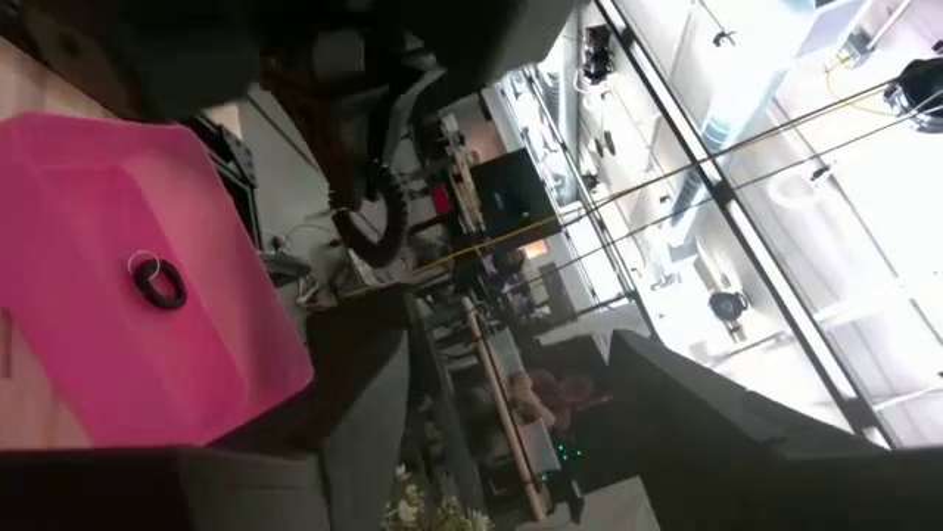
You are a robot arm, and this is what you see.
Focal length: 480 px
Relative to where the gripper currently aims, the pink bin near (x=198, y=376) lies 24.8 cm to the left and 18.0 cm down.
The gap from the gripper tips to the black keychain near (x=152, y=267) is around 39.5 cm.
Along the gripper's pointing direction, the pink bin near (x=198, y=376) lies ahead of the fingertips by 26.1 cm.
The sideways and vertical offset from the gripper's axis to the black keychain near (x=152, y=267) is 27.3 cm to the left and 8.2 cm down.
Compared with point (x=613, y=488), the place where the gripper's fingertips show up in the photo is higher.
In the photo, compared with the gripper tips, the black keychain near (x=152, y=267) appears higher.
